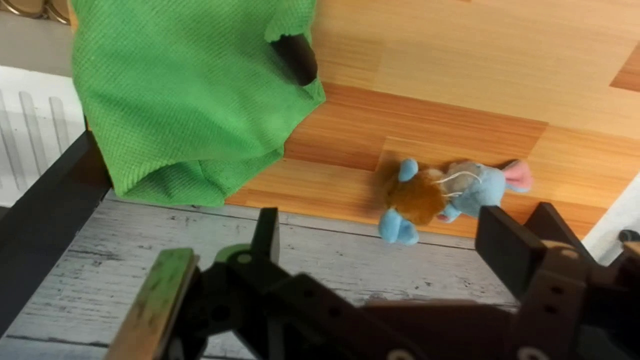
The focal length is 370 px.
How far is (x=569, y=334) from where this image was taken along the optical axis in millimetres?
74

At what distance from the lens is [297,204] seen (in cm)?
28.5

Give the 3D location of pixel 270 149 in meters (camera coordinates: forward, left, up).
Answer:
(0.248, 0.033, 0.021)

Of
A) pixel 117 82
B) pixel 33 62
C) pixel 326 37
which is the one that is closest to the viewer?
pixel 117 82

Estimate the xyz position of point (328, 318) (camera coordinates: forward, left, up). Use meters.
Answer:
(0.081, -0.002, -0.031)

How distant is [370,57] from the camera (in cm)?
22.1

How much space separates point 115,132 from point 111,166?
0.062 feet

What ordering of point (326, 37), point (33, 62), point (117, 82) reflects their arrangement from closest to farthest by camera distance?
point (117, 82)
point (326, 37)
point (33, 62)

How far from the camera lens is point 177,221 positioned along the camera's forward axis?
0.866 ft

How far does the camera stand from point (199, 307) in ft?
0.327

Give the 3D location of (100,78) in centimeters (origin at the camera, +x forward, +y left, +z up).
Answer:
(18.5, 11.0, 5.1)

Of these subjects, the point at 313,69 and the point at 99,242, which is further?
the point at 99,242

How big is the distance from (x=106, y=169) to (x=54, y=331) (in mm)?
115

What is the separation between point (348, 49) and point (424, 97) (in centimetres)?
5.9

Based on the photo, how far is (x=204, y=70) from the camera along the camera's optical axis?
206mm

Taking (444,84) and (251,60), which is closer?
(251,60)

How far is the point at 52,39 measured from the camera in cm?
26.3

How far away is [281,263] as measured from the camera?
253mm

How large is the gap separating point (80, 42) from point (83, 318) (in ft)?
0.477

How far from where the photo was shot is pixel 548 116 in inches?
9.61

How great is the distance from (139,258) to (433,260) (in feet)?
0.682

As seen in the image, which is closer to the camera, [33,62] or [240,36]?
[240,36]

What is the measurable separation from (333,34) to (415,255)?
17.1 centimetres
